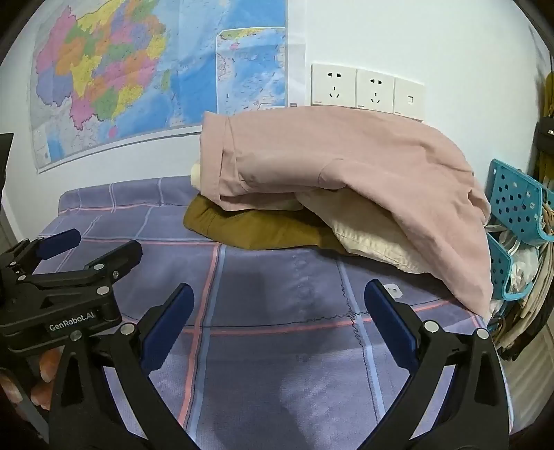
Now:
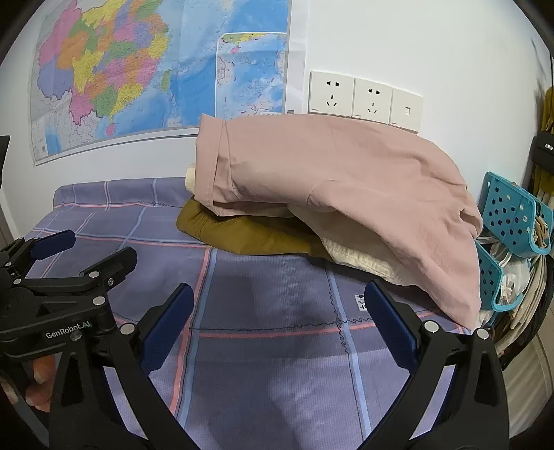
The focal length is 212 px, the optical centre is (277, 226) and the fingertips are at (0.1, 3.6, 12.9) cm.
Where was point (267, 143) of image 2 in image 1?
[273, 135]
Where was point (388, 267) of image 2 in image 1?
[401, 253]
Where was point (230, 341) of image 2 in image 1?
[242, 338]
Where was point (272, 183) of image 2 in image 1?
[281, 166]
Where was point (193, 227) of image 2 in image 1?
[200, 224]
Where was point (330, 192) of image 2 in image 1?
[340, 169]
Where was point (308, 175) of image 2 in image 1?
[317, 155]
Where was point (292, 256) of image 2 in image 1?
[302, 249]
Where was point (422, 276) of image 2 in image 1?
[436, 259]
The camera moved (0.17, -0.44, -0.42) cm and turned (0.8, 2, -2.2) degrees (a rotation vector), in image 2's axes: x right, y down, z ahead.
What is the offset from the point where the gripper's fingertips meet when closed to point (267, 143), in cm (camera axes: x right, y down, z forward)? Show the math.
Match in image 1: (273, 135)
Lens distortion: small
Without the rotation = (273, 135) rotated by (-0.8, -2, 2.2) degrees = (269, 138)
Disparity in y = 138 - 143 = -5 px, too small to triangulate
Depth by eye ≈ 27.2 cm
Right of the camera ≈ -1.3 cm
Down from the camera ≈ -11.2 cm
From the fingertips = (right, down, depth) - fingertips = (-1.3, -11.2, 27.2) - (0.1, 3.6, 12.9) = (-1.4, -14.8, 14.3) cm
Between the fingers? no
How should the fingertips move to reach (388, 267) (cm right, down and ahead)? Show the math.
Match in image 1: (401, 253)
Lens distortion: too large to triangulate
Depth by eye ≈ 19.5 cm
Right of the camera ≈ 11.6 cm
Down from the camera ≈ 4.3 cm
From the fingertips = (right, down, depth) - fingertips = (11.6, 4.3, 19.5) - (0.1, 3.6, 12.9) = (11.5, 0.7, 6.6) cm
Between the fingers? no
